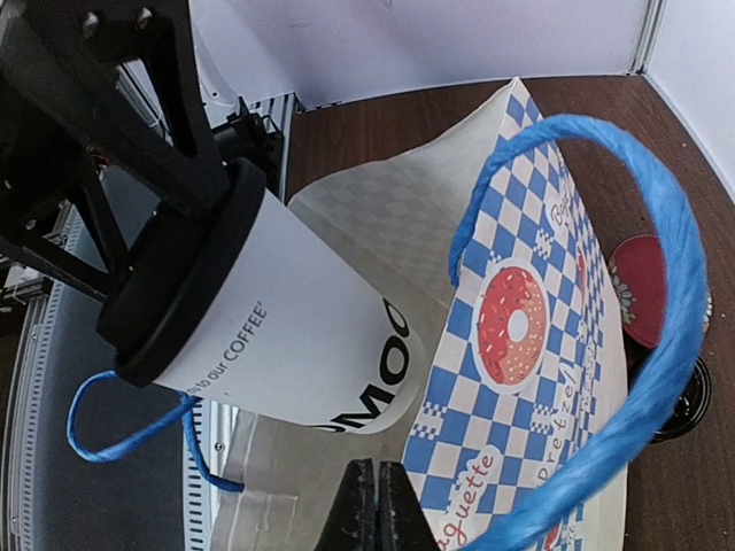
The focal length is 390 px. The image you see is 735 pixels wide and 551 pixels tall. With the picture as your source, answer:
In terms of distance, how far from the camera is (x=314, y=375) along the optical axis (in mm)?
124

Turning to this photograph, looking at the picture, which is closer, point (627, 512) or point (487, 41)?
point (627, 512)

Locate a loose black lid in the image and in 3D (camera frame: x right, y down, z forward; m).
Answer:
(683, 402), at (0.282, 0.118, 0.262)

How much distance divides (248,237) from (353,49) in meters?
0.64

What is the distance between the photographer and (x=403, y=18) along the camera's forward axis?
56.2 centimetres

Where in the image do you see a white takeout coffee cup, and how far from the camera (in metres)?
(288, 333), 0.113 metres

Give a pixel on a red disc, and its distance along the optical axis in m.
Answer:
(643, 288), 0.391 m

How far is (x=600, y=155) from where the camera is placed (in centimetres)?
50.1

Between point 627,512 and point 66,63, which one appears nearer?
point 66,63

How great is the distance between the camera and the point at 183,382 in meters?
0.10

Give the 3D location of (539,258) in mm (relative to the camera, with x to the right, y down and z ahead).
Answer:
(71, -6, 157)

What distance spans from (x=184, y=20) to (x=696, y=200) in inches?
25.34

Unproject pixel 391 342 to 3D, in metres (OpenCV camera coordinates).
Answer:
(0.007, 0.027, 0.148)

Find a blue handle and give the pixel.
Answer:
[680, 235]

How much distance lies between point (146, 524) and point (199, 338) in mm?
458

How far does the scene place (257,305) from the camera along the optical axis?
10.4 cm

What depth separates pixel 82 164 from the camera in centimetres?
13.9

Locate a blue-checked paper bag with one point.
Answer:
[540,346]

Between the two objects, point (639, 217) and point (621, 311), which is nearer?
point (621, 311)

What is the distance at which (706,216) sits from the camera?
0.42 m

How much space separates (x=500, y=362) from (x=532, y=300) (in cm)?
3.2

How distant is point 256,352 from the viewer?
0.11 meters
